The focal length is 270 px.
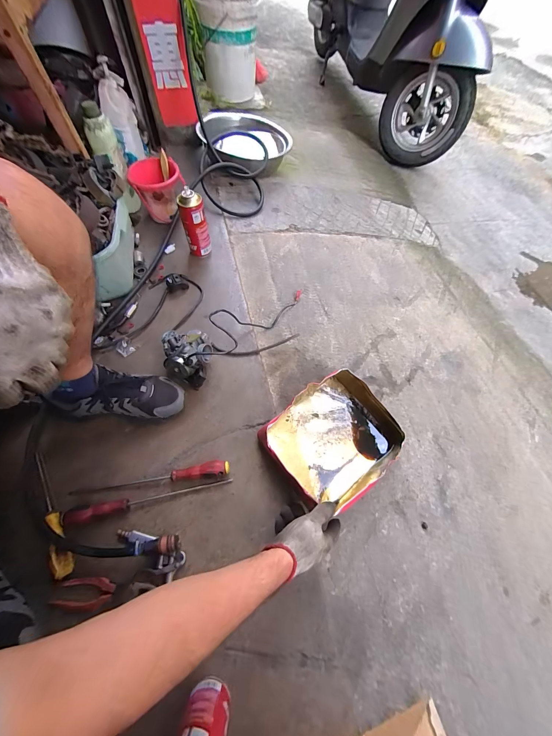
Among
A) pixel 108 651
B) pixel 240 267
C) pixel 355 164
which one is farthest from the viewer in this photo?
pixel 355 164

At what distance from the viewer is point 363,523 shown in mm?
563

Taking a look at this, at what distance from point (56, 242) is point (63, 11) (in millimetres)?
1425

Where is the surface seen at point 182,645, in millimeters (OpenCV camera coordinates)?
(-91, 268, 262)

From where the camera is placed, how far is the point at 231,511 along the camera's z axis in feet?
1.772

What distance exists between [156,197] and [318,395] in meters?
0.774

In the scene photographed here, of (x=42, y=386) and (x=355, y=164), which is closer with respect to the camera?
(x=42, y=386)

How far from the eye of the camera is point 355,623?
1.581ft

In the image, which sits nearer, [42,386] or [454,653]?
[42,386]

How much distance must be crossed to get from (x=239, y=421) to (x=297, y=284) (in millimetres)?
479

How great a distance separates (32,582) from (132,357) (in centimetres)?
46.4

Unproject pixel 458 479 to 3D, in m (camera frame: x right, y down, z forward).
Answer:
(0.430, 0.261, 0.648)

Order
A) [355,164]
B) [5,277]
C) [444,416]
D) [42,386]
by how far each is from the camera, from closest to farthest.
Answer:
[5,277]
[42,386]
[444,416]
[355,164]

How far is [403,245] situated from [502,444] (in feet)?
2.706

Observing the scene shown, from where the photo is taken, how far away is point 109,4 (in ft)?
2.731

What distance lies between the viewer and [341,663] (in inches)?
17.89

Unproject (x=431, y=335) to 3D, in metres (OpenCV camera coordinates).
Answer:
(0.497, -0.104, 0.884)

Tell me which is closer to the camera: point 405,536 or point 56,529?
point 56,529

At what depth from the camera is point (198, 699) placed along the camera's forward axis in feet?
1.244

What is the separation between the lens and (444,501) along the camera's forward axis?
614 millimetres

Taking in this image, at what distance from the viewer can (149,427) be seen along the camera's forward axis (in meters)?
0.607

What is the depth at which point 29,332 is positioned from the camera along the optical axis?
0.613ft

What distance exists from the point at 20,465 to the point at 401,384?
3.023 ft
